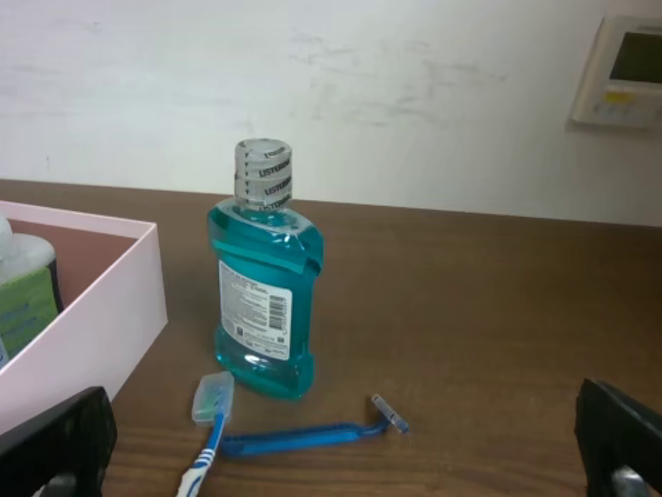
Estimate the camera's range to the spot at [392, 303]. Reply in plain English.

The spot at [392, 303] lies at roughly 43.2 centimeters from the camera.

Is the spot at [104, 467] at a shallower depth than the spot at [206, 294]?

Yes.

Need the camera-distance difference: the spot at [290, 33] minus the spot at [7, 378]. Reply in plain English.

Depth-wise, the spot at [290, 33] exceeds the spot at [7, 378] by 32.2 centimeters.

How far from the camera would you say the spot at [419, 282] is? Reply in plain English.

The distance from the camera to the spot at [419, 282] is 47.0 centimeters.

